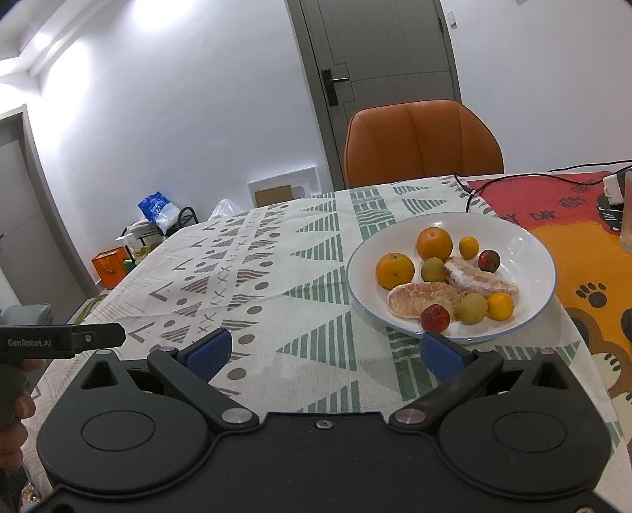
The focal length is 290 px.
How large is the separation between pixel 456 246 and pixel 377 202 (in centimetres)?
21.3

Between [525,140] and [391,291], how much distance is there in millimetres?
1133

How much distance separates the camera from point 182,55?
139.3 cm

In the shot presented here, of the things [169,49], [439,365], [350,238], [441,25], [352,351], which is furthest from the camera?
[169,49]

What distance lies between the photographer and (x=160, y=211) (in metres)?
1.80

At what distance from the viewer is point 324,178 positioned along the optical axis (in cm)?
179.1

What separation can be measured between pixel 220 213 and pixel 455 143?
4.657ft

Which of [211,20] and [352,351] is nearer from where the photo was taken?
[352,351]

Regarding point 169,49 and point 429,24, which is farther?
point 169,49

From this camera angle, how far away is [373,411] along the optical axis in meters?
0.19

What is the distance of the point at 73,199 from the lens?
1.94 meters

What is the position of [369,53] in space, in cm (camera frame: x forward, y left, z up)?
(137.9, -26.0, 118.5)

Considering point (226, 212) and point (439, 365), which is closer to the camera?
point (439, 365)

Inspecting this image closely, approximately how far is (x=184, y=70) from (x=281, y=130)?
31.46 inches

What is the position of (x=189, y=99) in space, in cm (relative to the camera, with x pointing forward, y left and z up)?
(155.5, 86.9, 103.9)

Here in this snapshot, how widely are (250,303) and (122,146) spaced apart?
2.17 metres

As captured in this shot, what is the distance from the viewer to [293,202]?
62.6cm

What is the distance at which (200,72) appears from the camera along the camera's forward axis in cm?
146.0

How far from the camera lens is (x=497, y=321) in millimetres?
217

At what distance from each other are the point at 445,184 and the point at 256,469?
0.58m

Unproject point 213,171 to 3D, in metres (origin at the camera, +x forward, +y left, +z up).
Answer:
(1.808, 0.736, 0.588)

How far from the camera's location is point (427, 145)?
0.80 metres

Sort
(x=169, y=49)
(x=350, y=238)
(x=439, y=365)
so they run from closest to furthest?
(x=439, y=365), (x=350, y=238), (x=169, y=49)
